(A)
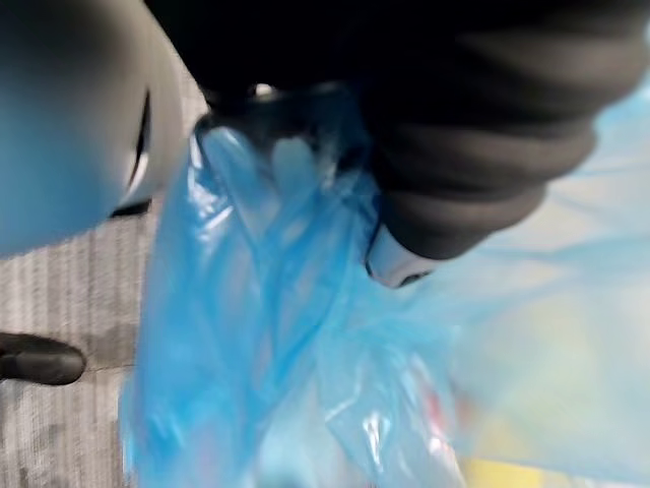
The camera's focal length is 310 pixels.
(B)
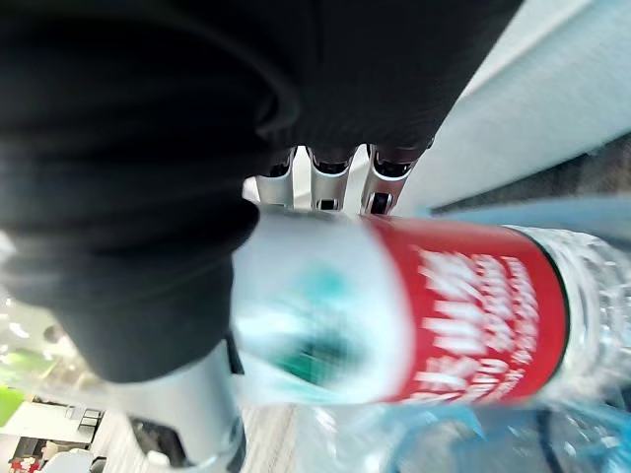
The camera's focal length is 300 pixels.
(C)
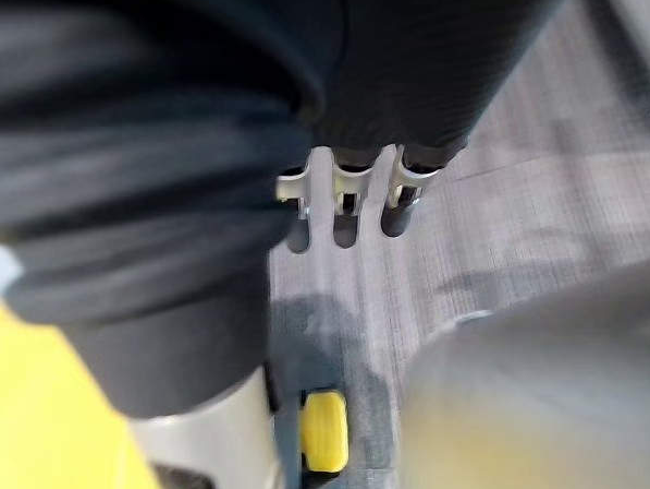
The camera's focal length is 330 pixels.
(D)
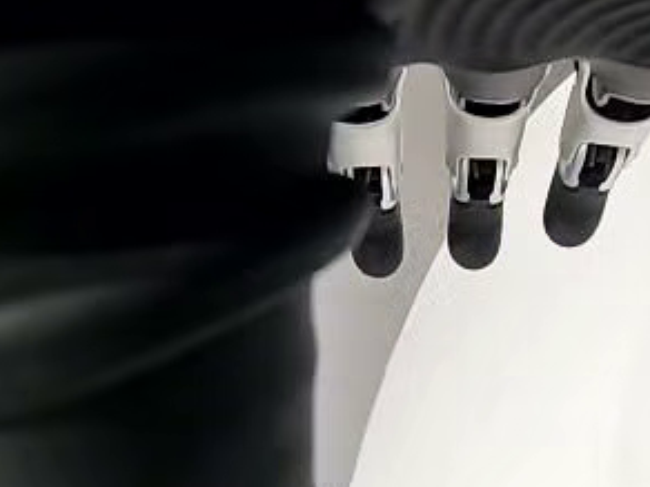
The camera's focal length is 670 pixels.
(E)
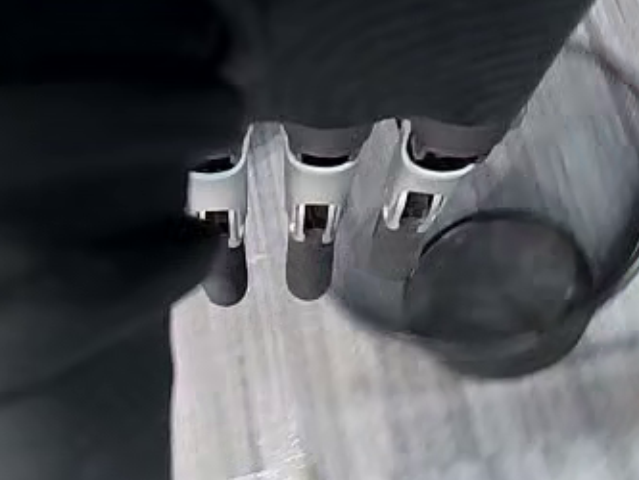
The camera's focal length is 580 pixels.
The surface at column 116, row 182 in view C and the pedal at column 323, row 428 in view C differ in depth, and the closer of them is the surface at column 116, row 182 in view C.
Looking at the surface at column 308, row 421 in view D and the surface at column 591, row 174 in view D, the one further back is the surface at column 591, row 174 in view D.
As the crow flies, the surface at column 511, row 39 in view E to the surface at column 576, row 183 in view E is 550 millimetres.
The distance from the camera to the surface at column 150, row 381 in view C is 50 millimetres.
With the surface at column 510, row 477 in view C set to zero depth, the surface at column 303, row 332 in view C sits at 499 millimetres.
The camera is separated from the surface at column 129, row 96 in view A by 134 millimetres.
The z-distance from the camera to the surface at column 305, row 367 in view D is 63 millimetres.
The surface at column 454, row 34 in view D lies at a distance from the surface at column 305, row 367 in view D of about 43 millimetres.
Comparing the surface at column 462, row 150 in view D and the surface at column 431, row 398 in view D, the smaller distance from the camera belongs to the surface at column 462, row 150 in view D.
